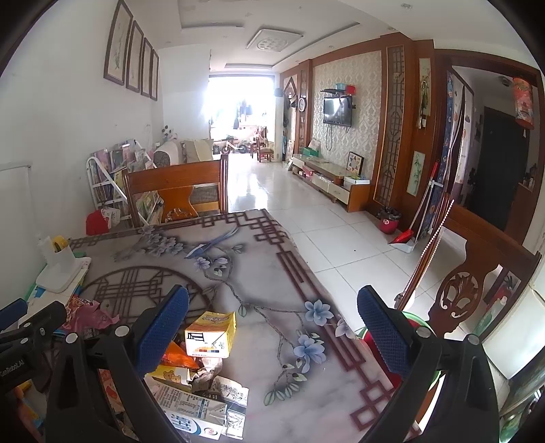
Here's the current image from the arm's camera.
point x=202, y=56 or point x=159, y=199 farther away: point x=202, y=56
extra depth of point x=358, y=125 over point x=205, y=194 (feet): 1.5
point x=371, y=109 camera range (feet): 7.2
